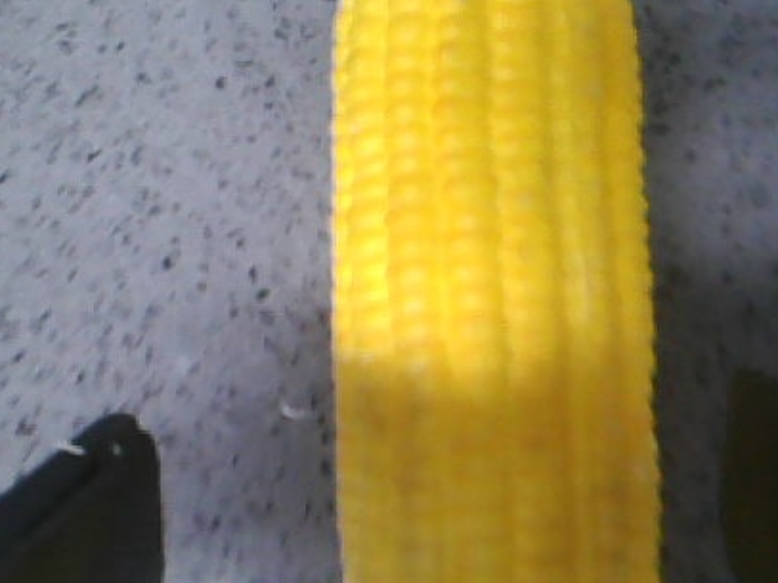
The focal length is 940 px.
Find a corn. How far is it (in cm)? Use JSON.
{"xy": [496, 301], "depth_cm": 13.1}
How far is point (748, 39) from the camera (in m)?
0.189
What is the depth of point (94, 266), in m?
0.175
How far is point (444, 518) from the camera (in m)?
0.125
